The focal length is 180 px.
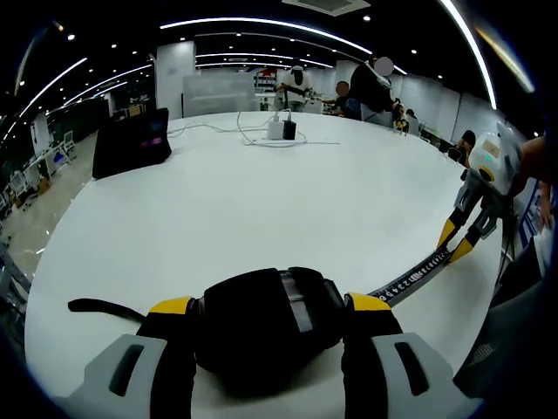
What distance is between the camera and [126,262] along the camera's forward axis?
6.10 inches

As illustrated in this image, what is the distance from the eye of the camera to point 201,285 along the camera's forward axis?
154 mm

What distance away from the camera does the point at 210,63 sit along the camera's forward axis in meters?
4.075

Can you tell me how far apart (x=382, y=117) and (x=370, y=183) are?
4.289ft

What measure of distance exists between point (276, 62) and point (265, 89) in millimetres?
1421

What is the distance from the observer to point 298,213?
0.818ft

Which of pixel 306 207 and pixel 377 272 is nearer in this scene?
pixel 377 272

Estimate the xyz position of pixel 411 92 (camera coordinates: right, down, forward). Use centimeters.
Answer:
(411.3, -365.1, 355.2)

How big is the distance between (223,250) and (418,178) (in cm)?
54.9

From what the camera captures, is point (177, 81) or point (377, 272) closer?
point (377, 272)

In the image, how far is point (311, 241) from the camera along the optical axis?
211mm

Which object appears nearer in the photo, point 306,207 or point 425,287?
point 425,287

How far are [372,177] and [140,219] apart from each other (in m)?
0.448

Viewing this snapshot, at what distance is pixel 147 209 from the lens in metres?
0.230

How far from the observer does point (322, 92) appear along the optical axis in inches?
205.54

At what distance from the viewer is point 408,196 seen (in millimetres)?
323

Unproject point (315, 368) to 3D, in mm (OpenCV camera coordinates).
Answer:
(30, 119, 101)
